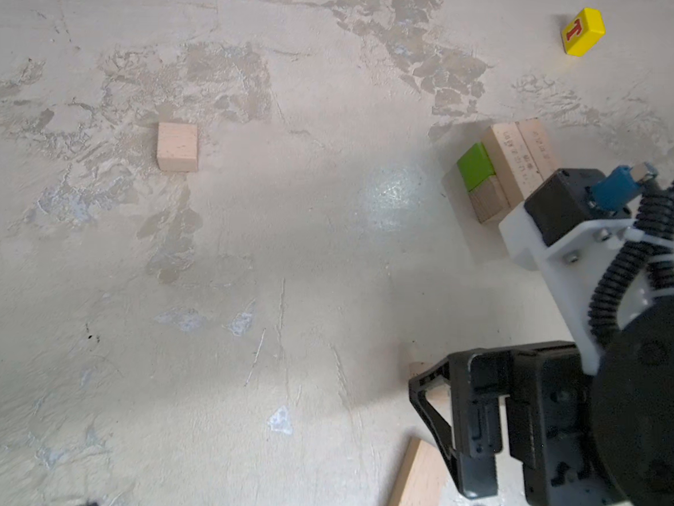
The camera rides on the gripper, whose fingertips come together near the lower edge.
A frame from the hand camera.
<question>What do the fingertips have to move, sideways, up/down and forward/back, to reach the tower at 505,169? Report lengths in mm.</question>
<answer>To bring the fingertips to the tower at 505,169, the gripper must move 182 mm to the right, 17 mm up and 245 mm forward.</answer>
